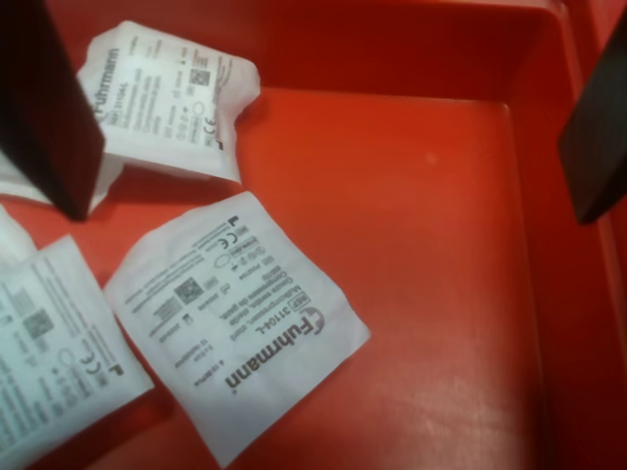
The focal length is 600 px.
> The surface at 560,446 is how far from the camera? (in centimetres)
22.4cm
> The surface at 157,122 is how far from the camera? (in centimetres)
25.0cm
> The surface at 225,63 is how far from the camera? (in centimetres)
27.5cm
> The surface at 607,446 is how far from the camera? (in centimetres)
19.2cm
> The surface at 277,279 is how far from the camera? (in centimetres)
22.5cm
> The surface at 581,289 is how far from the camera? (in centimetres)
21.7cm
